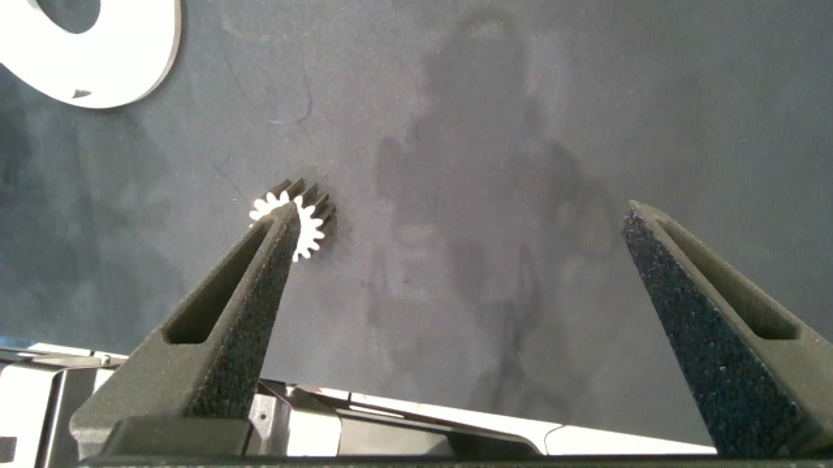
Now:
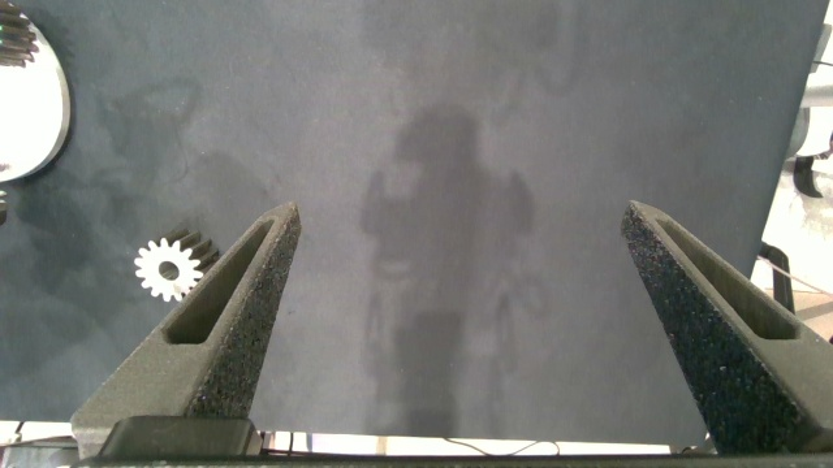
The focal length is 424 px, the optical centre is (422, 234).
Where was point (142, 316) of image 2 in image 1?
hidden
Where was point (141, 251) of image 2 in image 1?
[256, 203]
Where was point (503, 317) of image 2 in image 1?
[647, 309]
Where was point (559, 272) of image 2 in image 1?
hidden
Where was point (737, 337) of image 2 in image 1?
on the gripper
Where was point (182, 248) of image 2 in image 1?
[305, 204]
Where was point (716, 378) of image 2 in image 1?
on the gripper
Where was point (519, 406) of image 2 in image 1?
[642, 401]
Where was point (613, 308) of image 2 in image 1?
hidden
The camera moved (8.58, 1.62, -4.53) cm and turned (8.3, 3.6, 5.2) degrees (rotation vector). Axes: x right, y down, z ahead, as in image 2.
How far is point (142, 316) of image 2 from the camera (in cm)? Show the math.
Match in image 1: hidden, so can't triangulate
Estimated depth ≈ 35.7 cm
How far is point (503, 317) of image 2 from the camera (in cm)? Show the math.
Match in image 1: (647, 309)
Lens distortion: small
Without the rotation = (647, 309) rotated by (-8.3, -3.6, -5.2) degrees = (629, 351)
Parallax in x = 629 − 503 = 126 px
Pixels from centre = 629 − 422 = 207 px
Depth = (focal length × move right − pixels from centre × move ahead) / parallax = (424 × 8.58 − 207 × (-4.53)) / 126 = (3637.92 − (-937.71)) / 126 = 4575.63 / 126 = 36.3 cm
